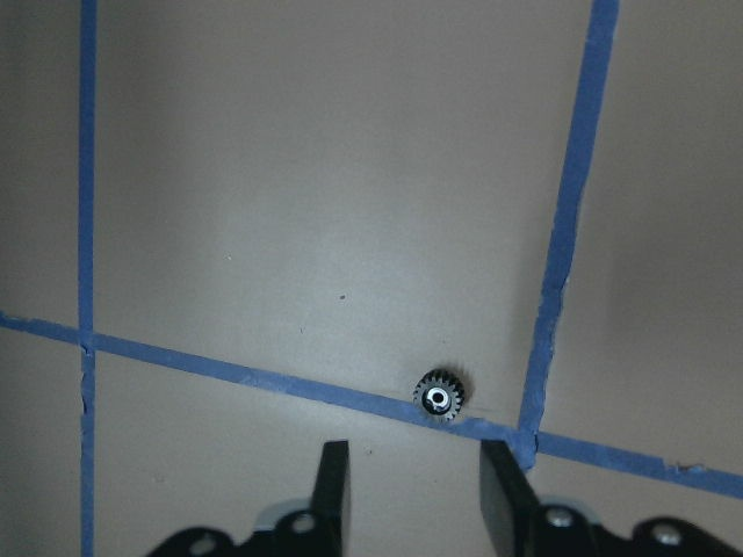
| the small grey bearing gear horizontal side vs hand | Right. |
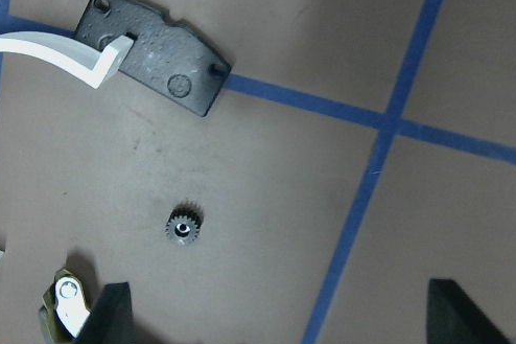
| the small grey bearing gear horizontal side vs hand | Left. |
